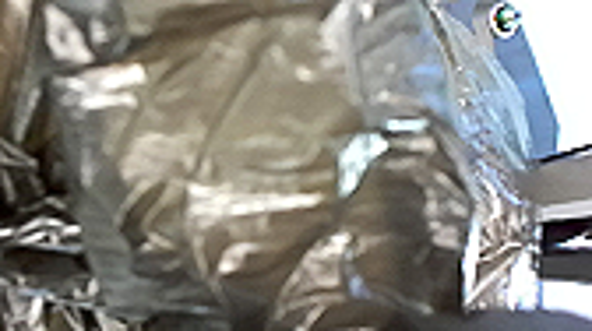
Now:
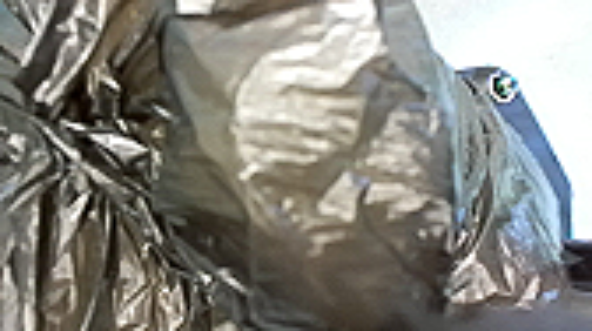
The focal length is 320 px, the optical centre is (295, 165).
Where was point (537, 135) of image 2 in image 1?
[533, 75]
